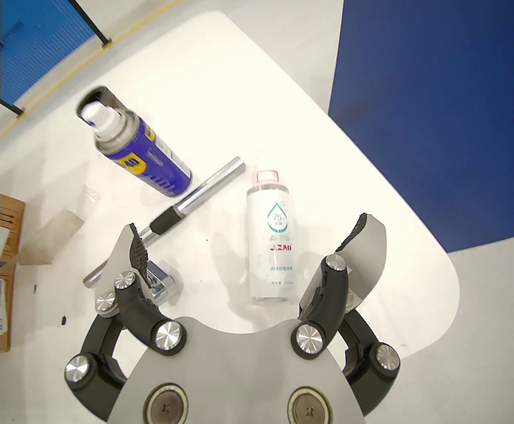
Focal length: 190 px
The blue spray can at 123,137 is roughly 0.04 meters across.
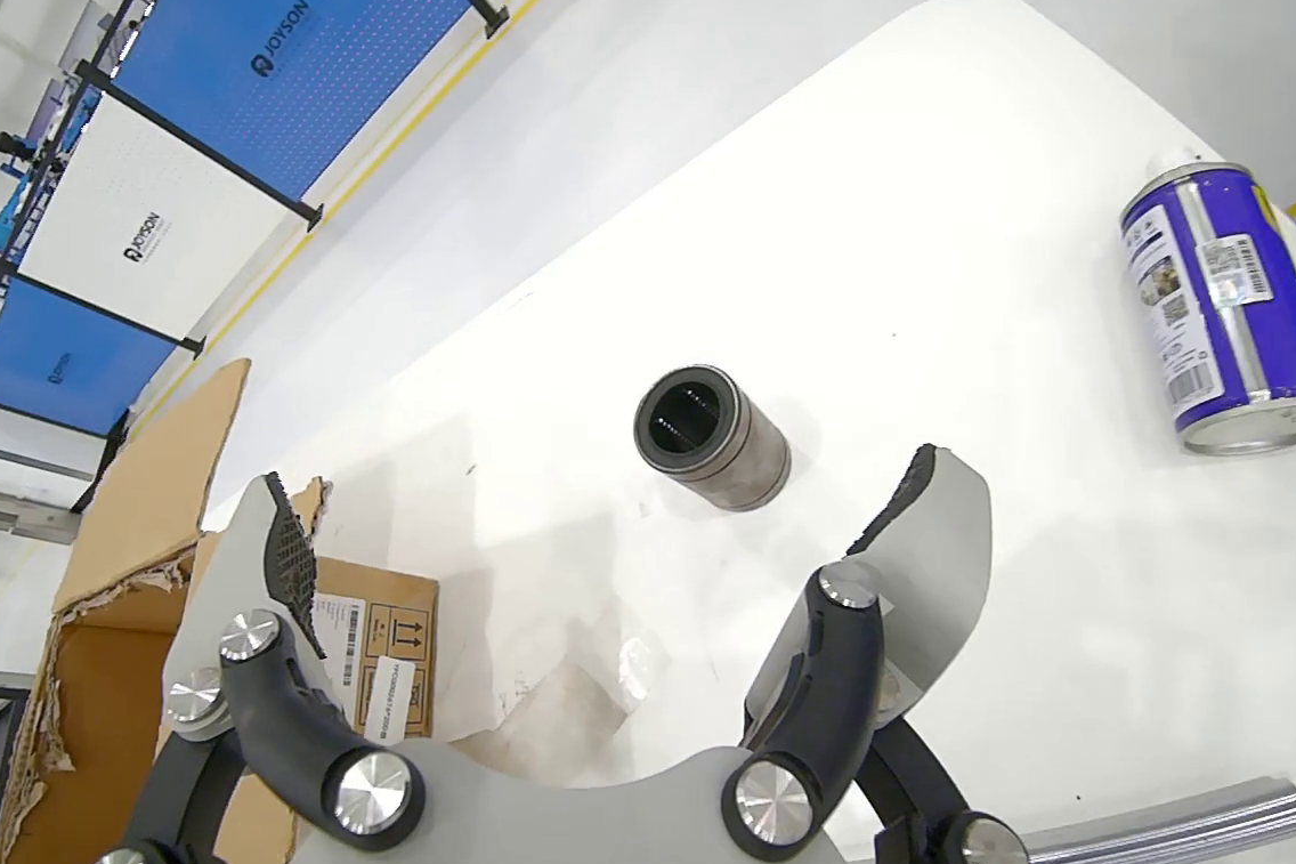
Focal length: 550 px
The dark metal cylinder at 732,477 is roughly 0.05 meters across.
